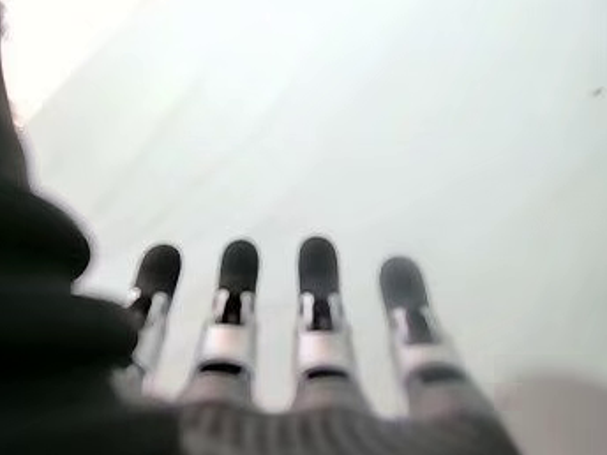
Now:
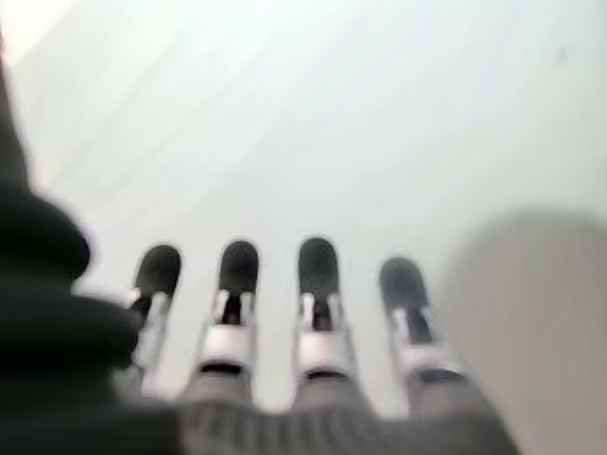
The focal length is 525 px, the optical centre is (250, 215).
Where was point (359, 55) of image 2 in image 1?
[387, 98]
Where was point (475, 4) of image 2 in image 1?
[501, 47]
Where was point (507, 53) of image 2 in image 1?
[540, 91]
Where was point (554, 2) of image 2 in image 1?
[582, 43]
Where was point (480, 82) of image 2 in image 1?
[516, 119]
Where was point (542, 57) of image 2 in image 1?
[576, 94]
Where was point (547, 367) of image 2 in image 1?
out of view
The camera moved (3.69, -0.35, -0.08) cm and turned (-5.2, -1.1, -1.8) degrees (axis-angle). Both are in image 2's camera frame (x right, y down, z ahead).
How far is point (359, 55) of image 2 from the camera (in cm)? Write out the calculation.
Same point in image 1: (387, 98)
Lens distortion: small
With the camera's turn undone = (387, 98) rotated by (5.2, 1.1, 1.8) degrees = (406, 51)
Parallax in x = 406 − 359 = 47 px
Pixels from centre = 406 − 250 = 156 px
Depth = (focal length × move right − pixels from centre × move ahead) / parallax = (525 × 3.69 − 156 × (-0.08)) / 47 = (1937.25 − (-12.48)) / 47 = 1949.73 / 47 = 41.5 cm
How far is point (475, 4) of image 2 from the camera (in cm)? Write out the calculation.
Same point in image 1: (501, 47)
Lens distortion: small
With the camera's turn undone = (501, 47) rotated by (5.2, 1.1, 1.8) degrees = (528, -1)
Parallax in x = 528 − 475 = 53 px
Pixels from centre = 528 − 250 = 278 px
Depth = (focal length × move right − pixels from centre × move ahead) / parallax = (525 × 3.69 − 278 × (-0.08)) / 53 = (1937.25 − (-22.24)) / 53 = 1959.49 / 53 = 37.0 cm
